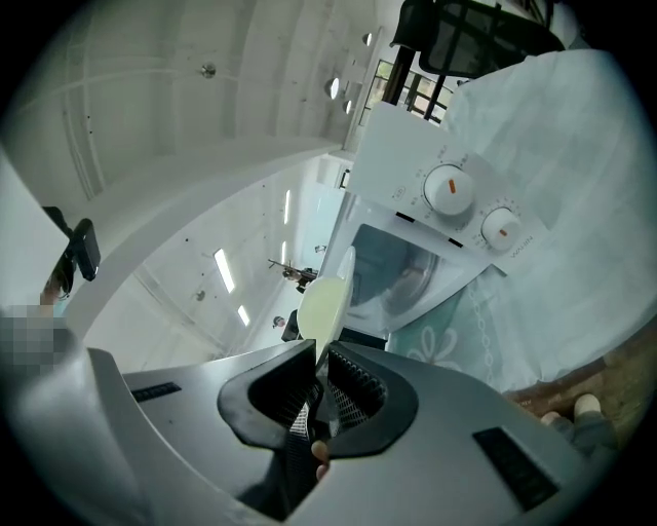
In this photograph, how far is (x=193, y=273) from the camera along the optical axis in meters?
2.53

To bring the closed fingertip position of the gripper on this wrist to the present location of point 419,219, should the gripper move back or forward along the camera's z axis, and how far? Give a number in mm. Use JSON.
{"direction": "forward", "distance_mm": 25}

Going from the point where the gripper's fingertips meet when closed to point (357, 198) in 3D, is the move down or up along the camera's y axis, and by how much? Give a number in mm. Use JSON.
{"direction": "up", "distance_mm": 128}

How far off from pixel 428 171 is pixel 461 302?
23.1cm

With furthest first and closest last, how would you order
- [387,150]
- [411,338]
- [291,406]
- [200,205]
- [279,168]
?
[279,168] → [200,205] → [411,338] → [387,150] → [291,406]

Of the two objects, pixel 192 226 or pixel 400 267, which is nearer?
pixel 400 267

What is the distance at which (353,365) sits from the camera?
0.07m

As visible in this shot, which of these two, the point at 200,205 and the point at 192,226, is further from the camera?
the point at 192,226

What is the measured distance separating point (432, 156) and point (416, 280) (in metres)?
0.27

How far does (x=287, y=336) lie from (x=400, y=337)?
1095mm

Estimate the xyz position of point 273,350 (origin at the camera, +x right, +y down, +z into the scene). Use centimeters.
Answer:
(-3.2, 5.1, 8.2)

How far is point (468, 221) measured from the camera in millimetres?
114

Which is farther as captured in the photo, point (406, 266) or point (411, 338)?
point (406, 266)

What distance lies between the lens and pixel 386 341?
0.38 meters

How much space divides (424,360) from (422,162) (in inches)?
12.78

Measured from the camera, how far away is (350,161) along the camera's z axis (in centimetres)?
409.7

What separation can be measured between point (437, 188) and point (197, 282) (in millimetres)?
3823

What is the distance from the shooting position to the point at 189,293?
2.50 m

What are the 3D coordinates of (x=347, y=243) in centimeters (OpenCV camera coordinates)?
(2.8, -2.9, 21.2)

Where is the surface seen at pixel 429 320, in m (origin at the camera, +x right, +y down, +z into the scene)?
(0.211, 0.114, 0.278)

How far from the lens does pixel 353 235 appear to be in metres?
0.20

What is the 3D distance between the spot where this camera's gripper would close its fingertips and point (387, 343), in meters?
0.36

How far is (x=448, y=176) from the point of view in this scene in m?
0.09

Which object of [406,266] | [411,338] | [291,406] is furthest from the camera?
[406,266]

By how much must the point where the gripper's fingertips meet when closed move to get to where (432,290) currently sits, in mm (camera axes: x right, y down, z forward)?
(199, -7, 143)

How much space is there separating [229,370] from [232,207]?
3.92m

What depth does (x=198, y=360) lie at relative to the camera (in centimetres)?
290.7
